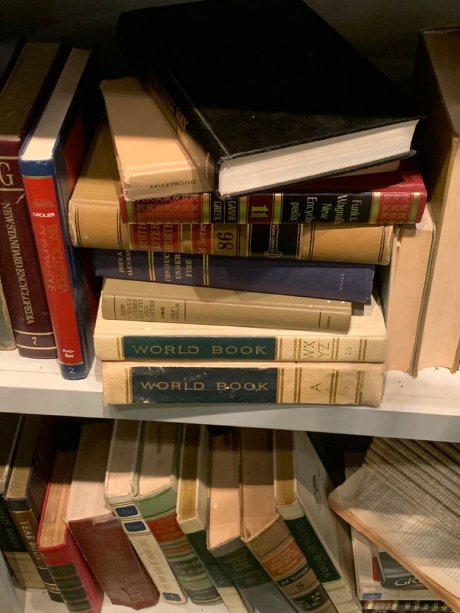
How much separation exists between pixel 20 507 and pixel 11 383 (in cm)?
25

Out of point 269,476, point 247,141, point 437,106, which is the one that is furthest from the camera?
point 269,476

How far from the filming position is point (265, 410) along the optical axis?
1.94ft

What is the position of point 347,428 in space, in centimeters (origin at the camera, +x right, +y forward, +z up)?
(11, 60, -12)

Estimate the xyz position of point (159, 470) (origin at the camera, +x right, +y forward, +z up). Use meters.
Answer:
(-0.09, 0.76, -0.20)

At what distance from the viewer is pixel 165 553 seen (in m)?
0.81

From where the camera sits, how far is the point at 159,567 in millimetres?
848

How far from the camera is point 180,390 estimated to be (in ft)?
1.89

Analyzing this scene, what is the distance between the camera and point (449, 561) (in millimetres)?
749

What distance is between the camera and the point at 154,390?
58 centimetres

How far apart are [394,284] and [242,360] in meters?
0.16

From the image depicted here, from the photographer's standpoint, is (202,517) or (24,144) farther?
(202,517)

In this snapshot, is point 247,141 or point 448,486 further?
point 448,486

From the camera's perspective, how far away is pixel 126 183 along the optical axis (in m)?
0.46

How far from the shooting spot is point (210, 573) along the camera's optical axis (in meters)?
0.83

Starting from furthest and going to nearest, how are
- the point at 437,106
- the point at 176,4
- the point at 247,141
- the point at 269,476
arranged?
1. the point at 269,476
2. the point at 176,4
3. the point at 437,106
4. the point at 247,141

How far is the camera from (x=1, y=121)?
509 mm

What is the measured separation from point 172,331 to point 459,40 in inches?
15.8

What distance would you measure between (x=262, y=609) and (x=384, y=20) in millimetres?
776

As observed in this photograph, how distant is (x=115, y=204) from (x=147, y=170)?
6 centimetres

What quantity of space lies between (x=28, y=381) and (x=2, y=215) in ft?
0.58

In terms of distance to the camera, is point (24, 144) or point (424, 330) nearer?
point (24, 144)

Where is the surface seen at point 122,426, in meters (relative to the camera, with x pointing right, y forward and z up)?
(-0.14, 0.81, -0.16)
